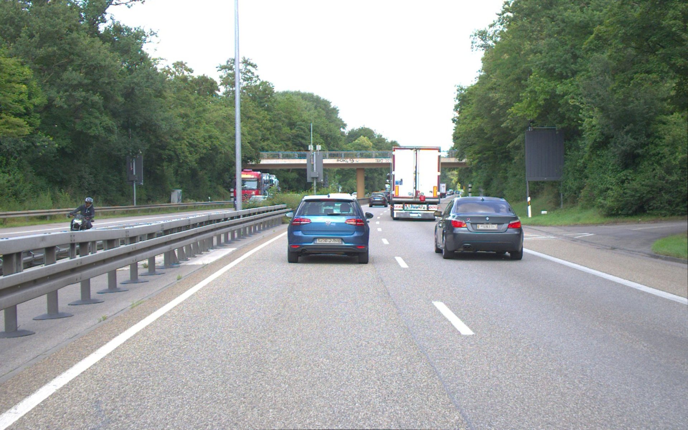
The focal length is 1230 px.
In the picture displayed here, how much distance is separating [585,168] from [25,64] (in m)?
29.7

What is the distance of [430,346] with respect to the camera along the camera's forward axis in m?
12.4

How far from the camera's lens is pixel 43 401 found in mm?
8854

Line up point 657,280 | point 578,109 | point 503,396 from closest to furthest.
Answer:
point 503,396 < point 657,280 < point 578,109

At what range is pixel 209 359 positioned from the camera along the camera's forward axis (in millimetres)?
11126

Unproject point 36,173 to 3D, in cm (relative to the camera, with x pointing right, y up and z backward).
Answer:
(-1868, 226, -7502)

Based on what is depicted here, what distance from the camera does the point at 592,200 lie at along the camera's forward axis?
57.6 metres

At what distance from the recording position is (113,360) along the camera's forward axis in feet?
36.3

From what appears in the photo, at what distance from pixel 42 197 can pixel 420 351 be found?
217 ft

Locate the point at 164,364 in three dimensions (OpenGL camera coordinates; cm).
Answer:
(-156, -135, -1081)

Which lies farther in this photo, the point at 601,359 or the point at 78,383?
the point at 601,359

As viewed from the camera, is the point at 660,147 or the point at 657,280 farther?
the point at 660,147

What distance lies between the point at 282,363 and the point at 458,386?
6.15 ft

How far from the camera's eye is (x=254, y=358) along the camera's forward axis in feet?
36.7

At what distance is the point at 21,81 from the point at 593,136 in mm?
34425

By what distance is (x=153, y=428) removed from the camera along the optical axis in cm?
793

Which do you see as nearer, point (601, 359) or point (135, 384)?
point (135, 384)

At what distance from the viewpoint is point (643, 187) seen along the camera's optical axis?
50542mm

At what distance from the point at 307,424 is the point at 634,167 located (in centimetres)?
4594

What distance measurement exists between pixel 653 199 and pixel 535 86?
2070cm

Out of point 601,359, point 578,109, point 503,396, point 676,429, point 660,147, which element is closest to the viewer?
point 676,429

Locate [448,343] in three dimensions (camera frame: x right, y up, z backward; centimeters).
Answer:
(109, -134, -1255)

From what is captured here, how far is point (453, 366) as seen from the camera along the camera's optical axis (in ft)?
35.9
